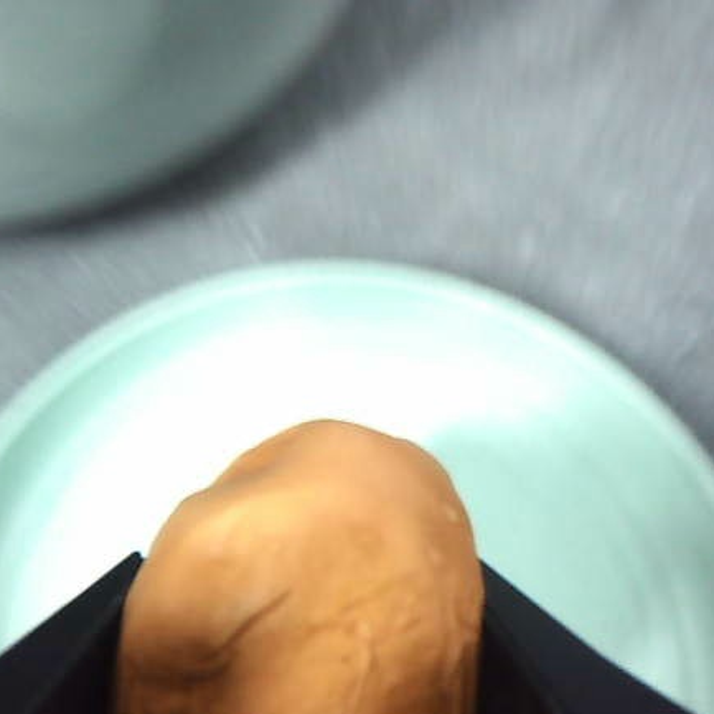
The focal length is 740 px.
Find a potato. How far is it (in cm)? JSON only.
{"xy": [302, 622], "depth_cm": 8.2}
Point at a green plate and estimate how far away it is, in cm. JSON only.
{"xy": [602, 510], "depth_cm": 18.7}
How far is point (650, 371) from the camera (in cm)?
20.3
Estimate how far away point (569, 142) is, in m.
0.22
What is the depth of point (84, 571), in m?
0.20
